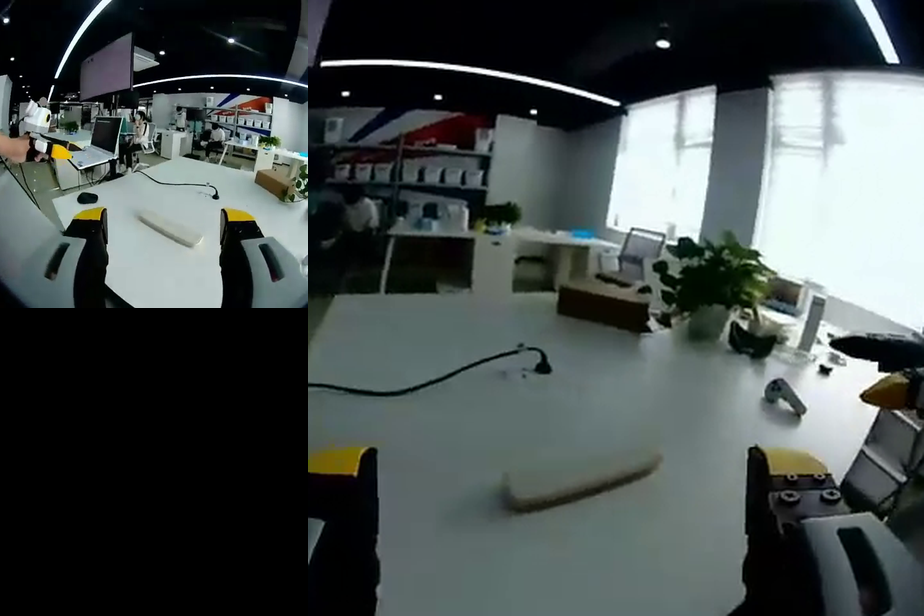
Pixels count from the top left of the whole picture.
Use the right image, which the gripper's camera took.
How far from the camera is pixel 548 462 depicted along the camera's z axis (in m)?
0.452

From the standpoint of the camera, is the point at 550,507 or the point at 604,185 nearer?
the point at 550,507

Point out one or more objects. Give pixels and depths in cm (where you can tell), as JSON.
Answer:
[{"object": "cardboard box", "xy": [604, 304], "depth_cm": 109.5}, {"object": "white table", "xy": [477, 565], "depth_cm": 25.9}, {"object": "long cream cutlery case", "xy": [580, 477], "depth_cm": 42.0}, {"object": "small white handset", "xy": [785, 395], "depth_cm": 72.7}, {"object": "potted plant", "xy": [714, 280], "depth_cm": 108.0}, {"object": "black cable", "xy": [414, 386]}]

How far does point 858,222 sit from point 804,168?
66.8cm

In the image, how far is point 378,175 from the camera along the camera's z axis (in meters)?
3.963

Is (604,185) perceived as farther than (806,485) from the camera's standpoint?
Yes

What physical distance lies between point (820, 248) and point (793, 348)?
1.595 meters

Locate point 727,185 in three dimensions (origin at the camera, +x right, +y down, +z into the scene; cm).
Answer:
(109.9, -116.2, 296.0)

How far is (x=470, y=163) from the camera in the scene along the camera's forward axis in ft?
15.616

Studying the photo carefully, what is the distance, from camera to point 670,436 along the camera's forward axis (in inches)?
22.48

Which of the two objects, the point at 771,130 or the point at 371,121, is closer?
the point at 771,130

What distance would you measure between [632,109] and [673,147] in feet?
3.847

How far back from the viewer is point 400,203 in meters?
4.292

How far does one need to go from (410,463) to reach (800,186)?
118.99 inches

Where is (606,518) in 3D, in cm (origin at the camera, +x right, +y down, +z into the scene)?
(-0.6, 27.1, 37.0)

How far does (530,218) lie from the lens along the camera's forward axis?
18.485 ft

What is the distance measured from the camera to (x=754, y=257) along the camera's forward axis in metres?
1.071

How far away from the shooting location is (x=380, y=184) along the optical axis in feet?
13.168
